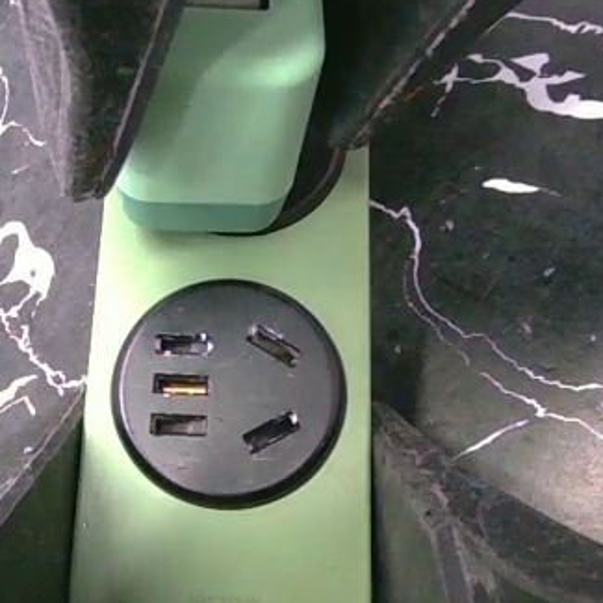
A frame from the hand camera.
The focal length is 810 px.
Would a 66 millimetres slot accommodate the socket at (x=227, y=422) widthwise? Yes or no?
Yes.

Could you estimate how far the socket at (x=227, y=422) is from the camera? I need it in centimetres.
Roughly 12.1 centimetres.

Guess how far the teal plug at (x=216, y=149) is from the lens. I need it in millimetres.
Roughly 104 millimetres.

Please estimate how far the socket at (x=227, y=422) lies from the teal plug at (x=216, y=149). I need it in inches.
Roughly 1.6 inches.

